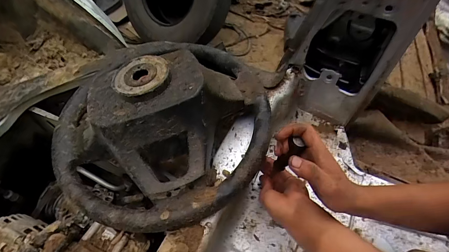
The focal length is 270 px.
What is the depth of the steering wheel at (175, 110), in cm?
44.5
